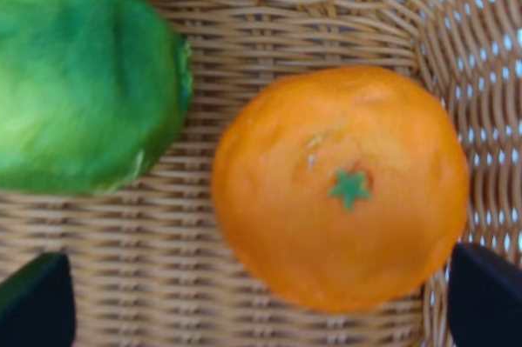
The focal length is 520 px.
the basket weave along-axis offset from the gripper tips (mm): 101
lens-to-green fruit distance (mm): 134
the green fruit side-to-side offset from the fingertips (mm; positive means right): -48
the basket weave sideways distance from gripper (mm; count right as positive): -1
